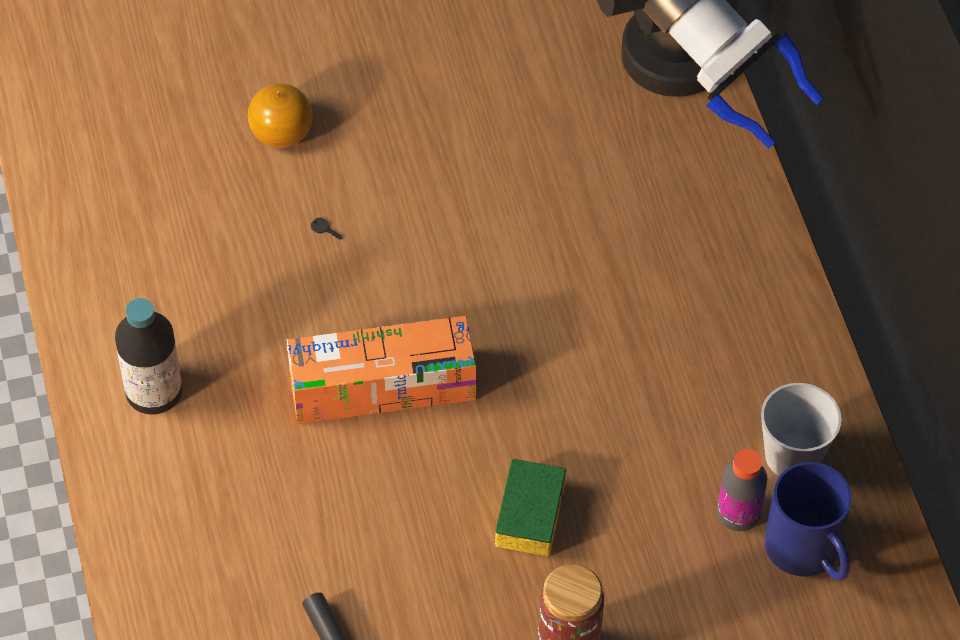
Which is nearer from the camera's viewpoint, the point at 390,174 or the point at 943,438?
the point at 943,438

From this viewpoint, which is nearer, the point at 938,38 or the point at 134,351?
the point at 938,38

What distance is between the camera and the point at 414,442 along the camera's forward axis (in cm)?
294.7

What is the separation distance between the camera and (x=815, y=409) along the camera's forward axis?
2.913 m

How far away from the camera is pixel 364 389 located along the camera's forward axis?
9.585 ft

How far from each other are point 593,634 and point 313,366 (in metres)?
0.446

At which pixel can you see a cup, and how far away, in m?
(798, 425), 2.942 m

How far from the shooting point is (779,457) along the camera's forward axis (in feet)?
9.456

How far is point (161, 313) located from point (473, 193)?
15.56 inches

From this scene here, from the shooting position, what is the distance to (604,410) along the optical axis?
2.972 m

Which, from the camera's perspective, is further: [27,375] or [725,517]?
[27,375]

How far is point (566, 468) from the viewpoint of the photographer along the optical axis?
9.614 feet

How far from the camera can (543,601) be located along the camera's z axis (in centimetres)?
270.7

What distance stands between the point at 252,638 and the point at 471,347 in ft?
1.318

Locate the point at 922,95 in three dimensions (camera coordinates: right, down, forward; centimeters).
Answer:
(45.9, -23.3, 276.2)

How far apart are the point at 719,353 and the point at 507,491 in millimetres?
317

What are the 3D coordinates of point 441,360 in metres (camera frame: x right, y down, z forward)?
(-0.042, 0.044, 2.923)

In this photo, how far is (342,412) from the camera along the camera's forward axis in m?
2.953

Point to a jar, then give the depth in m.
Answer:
[571, 605], 2.685 m
